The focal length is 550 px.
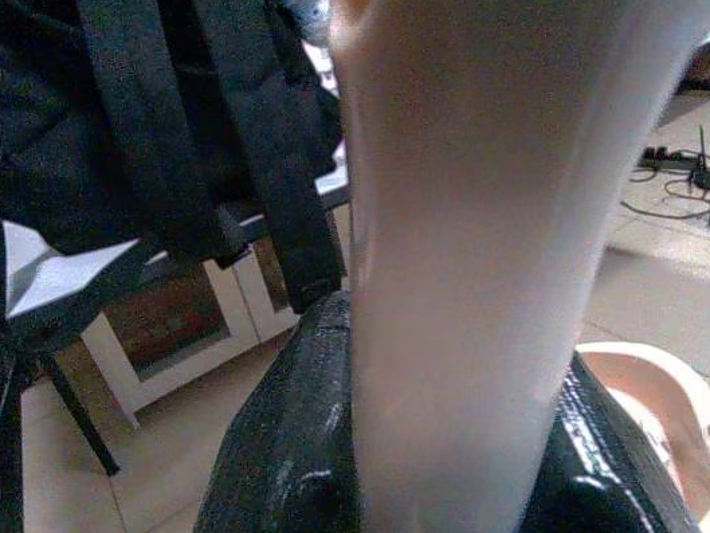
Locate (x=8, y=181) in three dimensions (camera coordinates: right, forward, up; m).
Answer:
(-0.265, 0.413, 0.065)

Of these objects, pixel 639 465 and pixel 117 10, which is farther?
pixel 117 10

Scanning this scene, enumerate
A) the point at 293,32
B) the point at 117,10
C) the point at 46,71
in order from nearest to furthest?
the point at 117,10 → the point at 46,71 → the point at 293,32

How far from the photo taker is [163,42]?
30.7cm

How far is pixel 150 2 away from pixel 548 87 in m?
0.315

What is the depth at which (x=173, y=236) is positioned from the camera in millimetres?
366

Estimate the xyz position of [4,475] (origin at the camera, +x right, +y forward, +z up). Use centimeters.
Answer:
(-35.6, 54.9, -21.3)

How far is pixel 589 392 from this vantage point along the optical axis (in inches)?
2.50

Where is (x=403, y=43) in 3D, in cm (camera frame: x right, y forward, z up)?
(0.4, 5.0, 2.1)

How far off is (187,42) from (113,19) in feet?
0.152

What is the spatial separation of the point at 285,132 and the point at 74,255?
0.233m

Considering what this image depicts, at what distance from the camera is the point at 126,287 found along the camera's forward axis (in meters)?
0.422

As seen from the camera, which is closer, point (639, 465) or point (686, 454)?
point (639, 465)

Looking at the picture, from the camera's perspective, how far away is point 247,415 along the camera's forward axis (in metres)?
0.064

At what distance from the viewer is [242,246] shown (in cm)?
42.2

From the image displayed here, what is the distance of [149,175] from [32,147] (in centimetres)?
14.0

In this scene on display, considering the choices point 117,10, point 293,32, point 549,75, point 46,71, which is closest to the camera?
point 549,75

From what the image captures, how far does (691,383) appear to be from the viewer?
548 millimetres

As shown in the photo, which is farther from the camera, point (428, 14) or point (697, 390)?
point (697, 390)

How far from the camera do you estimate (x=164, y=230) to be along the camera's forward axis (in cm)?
36.1

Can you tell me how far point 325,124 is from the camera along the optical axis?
0.504m

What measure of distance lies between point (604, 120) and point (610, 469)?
3.6 centimetres

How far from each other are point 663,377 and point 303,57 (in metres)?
0.501
